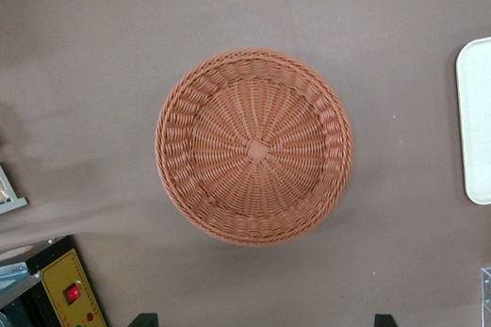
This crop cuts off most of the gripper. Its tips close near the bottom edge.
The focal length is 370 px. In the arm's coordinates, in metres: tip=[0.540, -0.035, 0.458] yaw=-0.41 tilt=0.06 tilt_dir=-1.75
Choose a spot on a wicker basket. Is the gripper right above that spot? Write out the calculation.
Wicker basket: pixel (254, 143)
Where the gripper would land: (283, 174)
Gap right in the image ≈ -0.045 m
Gap up in the image ≈ 0.050 m
Image right, in the arm's axes = (cos(yaw), sin(yaw)) = (cos(-0.41), sin(-0.41)) = (0.917, -0.399)
Image up, in the arm's axes = (-sin(yaw), cos(yaw)) = (0.399, 0.917)
Move = gap right * image right + gap up * image up = -0.045 * (0.917, -0.399) + 0.050 * (0.399, 0.917) = (-0.021, 0.064) m
Goal = tip + move = (0.540, -0.035) + (-0.021, 0.064) = (0.519, 0.029) m
Length of the move = sqrt((-0.021)^2 + 0.064^2) = 0.067 m
Lined up (within 0.02 m)? 0.067 >= 0.02, so no
